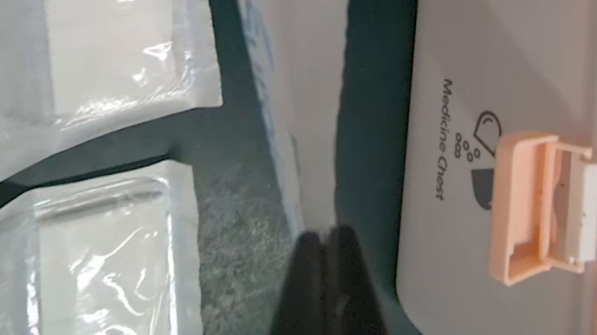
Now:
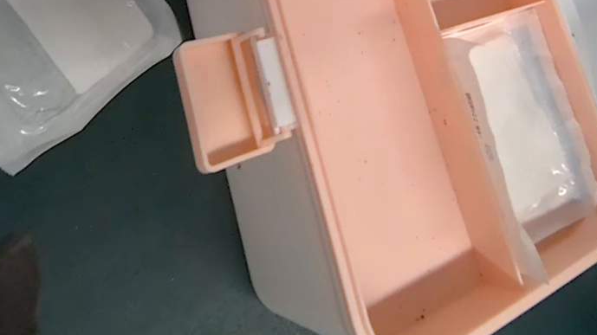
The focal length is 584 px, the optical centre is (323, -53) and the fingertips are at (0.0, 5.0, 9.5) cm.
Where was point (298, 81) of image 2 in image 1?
out of view
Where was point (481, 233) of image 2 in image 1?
out of view
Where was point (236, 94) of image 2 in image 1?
[532, 197]
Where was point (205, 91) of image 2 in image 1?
[517, 194]
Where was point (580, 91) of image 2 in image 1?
out of view
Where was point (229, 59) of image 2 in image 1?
[538, 162]
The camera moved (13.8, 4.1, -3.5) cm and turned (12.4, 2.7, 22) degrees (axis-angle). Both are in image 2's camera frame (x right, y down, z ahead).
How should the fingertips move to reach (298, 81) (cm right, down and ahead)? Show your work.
Same point in image 1: out of view, so can't triangulate
Depth by eye ≈ 22.6 cm
Right of the camera ≈ -1.0 cm
Down from the camera ≈ 4.9 cm
Offset = (right, down, depth) − fingertips = (-1.0, 4.9, 22.6) − (0.0, 5.0, 9.5) = (-1.0, -0.1, 13.1) cm
Between the fingers? no
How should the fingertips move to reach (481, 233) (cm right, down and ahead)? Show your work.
Same point in image 1: out of view, so can't triangulate
Depth by eye ≈ 25.7 cm
Right of the camera ≈ 7.0 cm
Down from the camera ≈ 11.8 cm
Offset = (right, down, depth) − fingertips = (7.0, 11.8, 25.7) − (0.0, 5.0, 9.5) = (7.0, 6.8, 16.2) cm
Between the fingers? no
